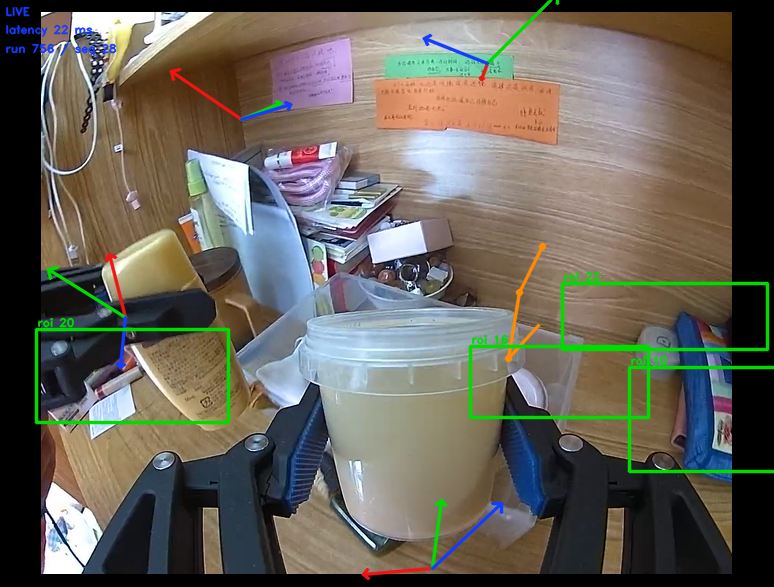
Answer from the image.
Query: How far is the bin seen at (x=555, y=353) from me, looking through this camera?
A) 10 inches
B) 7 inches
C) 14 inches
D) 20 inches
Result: A)
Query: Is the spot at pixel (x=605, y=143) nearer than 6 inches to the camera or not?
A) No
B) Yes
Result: A)
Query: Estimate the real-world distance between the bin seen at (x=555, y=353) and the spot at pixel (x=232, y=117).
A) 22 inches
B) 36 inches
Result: A)
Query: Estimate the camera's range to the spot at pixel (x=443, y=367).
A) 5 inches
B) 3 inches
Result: B)
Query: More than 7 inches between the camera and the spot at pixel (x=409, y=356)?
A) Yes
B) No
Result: B)
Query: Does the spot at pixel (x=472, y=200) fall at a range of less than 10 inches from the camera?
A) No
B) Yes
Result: A)
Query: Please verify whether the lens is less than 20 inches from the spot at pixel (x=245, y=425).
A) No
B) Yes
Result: B)
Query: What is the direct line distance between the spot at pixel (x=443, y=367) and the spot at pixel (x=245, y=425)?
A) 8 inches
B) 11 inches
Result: B)
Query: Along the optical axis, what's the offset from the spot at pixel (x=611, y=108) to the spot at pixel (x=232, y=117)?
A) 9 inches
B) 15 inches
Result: A)
